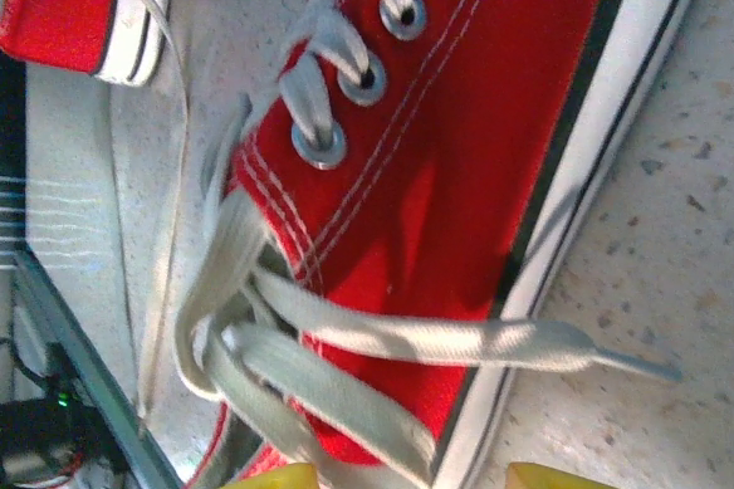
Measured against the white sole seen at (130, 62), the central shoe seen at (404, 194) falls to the right in the image.
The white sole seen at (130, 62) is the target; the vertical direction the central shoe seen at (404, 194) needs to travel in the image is up.
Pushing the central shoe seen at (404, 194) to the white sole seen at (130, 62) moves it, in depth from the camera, farther
